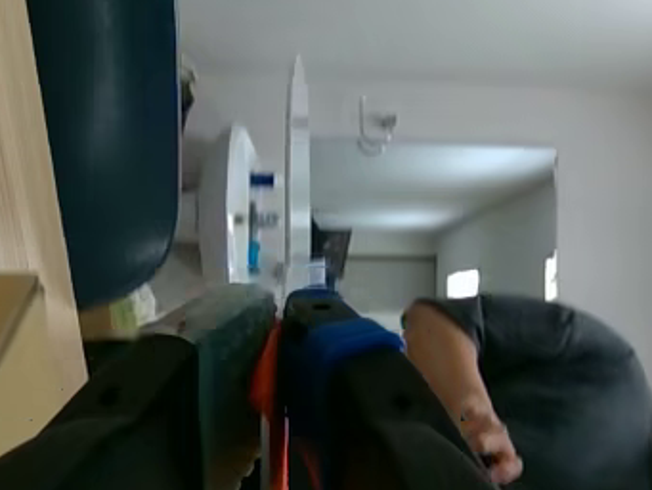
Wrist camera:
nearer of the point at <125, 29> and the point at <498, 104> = point at <125, 29>
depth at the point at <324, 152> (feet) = 8.8
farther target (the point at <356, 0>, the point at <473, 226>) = point at <473, 226>
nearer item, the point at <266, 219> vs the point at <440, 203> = point at <266, 219>
